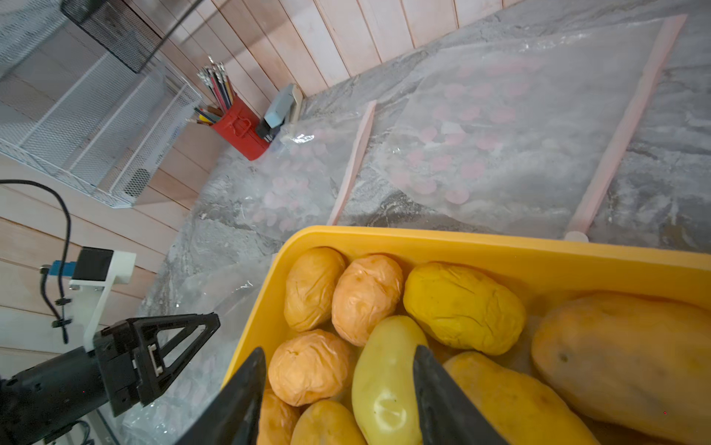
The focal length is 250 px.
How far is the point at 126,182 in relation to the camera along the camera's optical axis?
1.824 ft

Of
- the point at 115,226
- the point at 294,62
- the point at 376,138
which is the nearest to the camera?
the point at 376,138

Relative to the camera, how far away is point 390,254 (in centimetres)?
25.0

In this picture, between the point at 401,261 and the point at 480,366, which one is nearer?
the point at 480,366

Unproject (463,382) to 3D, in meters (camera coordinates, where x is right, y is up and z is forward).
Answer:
(0.080, -0.100, 0.162)

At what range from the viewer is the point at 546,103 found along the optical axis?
0.28 metres

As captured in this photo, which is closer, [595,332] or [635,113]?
[595,332]

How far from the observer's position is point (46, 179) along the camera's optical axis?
535 millimetres

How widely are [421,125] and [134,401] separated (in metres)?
0.44

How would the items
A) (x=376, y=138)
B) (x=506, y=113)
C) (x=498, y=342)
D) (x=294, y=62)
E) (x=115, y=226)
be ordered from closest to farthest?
(x=498, y=342) < (x=506, y=113) < (x=376, y=138) < (x=294, y=62) < (x=115, y=226)

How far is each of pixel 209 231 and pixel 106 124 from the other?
1.089ft

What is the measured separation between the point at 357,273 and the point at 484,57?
0.35 metres

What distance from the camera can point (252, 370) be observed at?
8.1cm

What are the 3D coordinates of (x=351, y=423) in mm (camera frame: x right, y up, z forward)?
(9, -154, 201)

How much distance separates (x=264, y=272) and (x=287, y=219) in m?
0.10

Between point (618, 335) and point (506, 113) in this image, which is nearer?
point (618, 335)

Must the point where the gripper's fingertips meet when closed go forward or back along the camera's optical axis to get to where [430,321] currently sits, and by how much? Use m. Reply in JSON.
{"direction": "forward", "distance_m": 0.101}

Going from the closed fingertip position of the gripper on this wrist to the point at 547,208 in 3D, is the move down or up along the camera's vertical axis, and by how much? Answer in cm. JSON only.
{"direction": "up", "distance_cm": 6.0}

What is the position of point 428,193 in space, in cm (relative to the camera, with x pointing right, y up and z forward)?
(10.9, 3.1, 30.9)

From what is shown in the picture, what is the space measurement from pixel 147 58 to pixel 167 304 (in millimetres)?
518

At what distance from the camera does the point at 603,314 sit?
0.15 meters

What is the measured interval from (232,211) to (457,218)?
485mm

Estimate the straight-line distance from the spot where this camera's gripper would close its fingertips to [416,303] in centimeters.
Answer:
12.9

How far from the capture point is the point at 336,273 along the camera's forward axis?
27.8cm

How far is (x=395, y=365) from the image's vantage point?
18.4 centimetres

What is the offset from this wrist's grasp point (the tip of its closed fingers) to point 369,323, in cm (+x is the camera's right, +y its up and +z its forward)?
(2.6, -3.8, 13.2)

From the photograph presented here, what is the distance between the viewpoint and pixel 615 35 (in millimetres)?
269
